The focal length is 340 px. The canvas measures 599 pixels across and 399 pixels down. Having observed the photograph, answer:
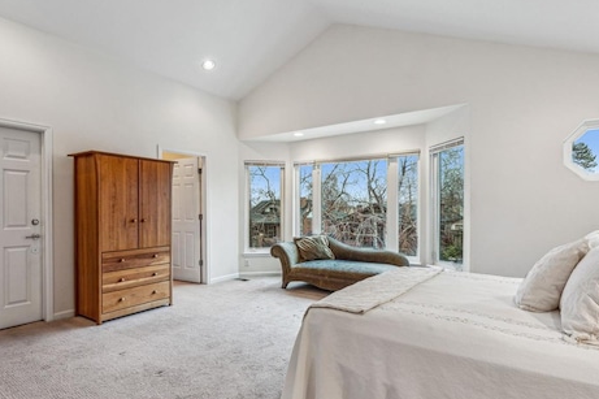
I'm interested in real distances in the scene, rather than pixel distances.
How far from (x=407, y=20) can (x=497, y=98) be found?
1.25 meters

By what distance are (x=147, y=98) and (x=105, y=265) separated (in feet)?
7.43

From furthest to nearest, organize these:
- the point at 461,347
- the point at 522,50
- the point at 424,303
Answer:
the point at 522,50 > the point at 424,303 > the point at 461,347

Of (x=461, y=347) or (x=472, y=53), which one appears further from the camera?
(x=472, y=53)

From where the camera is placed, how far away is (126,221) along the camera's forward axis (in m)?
3.79

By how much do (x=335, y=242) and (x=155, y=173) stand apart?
2.77m

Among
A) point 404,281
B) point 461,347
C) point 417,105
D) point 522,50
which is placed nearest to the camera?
point 461,347

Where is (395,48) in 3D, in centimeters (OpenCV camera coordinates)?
(117, -182, 425)

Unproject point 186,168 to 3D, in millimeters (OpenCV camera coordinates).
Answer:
(-1805, -484, 5579)

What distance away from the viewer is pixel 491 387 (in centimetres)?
121

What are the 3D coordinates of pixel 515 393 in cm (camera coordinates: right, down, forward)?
(77, 69, 117)

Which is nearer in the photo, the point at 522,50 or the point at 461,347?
the point at 461,347

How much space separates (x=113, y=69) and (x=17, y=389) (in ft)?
11.5

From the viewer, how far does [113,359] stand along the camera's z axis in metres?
2.67

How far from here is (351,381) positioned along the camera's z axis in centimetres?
155

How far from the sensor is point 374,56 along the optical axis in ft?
14.5

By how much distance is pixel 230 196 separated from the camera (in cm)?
574

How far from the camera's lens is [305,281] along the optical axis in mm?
4795

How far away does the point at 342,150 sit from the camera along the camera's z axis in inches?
220

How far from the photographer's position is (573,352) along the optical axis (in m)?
1.17

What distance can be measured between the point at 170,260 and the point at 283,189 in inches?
98.5

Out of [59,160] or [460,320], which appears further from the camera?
[59,160]

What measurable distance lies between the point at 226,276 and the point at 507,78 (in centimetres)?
462
